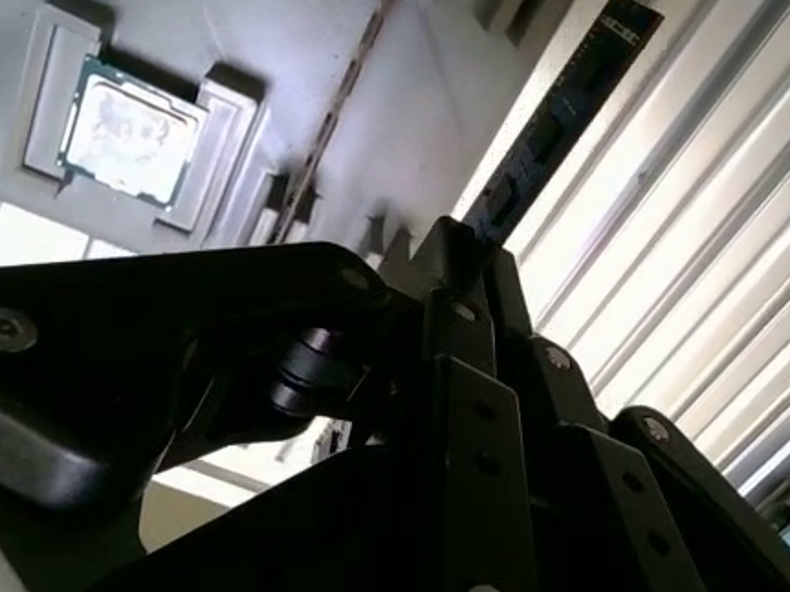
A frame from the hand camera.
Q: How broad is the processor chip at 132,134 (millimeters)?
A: 36
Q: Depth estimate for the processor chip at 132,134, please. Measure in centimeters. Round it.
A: 22
